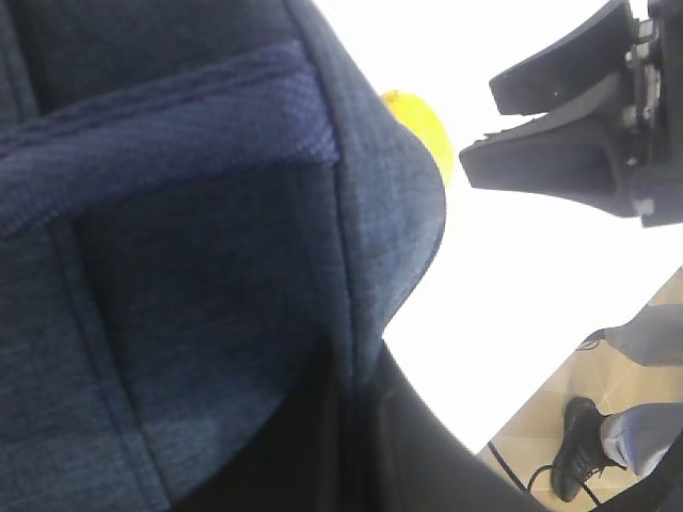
**At which pixel can you see the bag cloth, and how far away, in cm? Format: JSON**
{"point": [193, 268], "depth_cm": 11.4}

**What is the depth value of the surface at column 390, row 93 (cm)? Format: JSON**
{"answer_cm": 28.2}

